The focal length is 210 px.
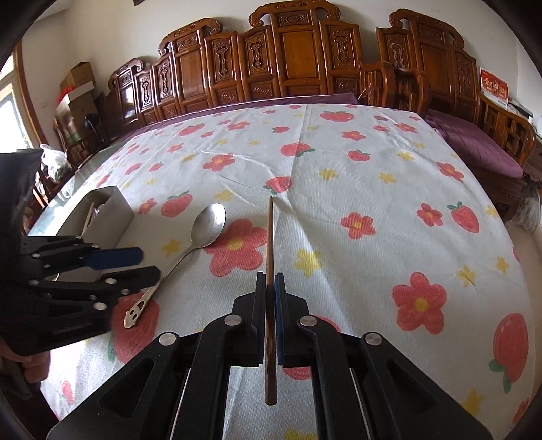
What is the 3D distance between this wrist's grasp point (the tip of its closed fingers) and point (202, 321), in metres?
0.074

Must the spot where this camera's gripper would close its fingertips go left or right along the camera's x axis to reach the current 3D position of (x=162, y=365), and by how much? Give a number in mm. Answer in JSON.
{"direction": "left", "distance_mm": 37}

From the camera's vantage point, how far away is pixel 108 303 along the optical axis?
3.75 inches

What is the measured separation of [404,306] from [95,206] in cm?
45.7

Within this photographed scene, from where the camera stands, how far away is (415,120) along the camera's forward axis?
37.8 cm

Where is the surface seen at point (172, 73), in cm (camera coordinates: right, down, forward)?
(-67.7, -108.0, 103.8)

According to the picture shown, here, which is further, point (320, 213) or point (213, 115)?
point (213, 115)

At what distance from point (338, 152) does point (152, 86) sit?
160.1cm

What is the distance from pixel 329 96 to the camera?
90.2cm

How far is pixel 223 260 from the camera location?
0.633 ft

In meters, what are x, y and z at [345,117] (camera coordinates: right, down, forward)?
(0.169, -0.249, 0.398)

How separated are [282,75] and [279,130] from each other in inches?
34.21

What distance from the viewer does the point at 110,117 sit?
132.9 centimetres

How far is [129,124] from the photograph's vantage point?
52.77 inches

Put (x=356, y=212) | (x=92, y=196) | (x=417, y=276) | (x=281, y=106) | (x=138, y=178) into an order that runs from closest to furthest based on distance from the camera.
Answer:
1. (x=417, y=276)
2. (x=356, y=212)
3. (x=92, y=196)
4. (x=138, y=178)
5. (x=281, y=106)

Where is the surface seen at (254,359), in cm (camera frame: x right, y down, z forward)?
(-0.6, 4.9, 6.6)

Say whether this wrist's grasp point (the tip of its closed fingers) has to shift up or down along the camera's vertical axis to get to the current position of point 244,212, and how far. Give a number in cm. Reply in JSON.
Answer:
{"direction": "up", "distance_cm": 5.5}

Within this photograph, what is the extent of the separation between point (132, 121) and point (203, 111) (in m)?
0.802

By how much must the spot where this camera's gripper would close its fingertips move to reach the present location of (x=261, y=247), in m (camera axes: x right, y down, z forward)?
(-0.009, -0.018, 0.067)

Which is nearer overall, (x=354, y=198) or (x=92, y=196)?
(x=354, y=198)

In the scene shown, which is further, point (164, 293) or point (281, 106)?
point (281, 106)

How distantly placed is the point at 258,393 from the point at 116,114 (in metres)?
2.171

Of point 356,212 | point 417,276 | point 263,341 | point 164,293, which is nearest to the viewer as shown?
point 263,341

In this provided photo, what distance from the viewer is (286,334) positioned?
7.5 centimetres

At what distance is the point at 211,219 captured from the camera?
0.699 feet

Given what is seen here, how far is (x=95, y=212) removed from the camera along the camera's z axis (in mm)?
248

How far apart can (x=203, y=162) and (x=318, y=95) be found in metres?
0.963
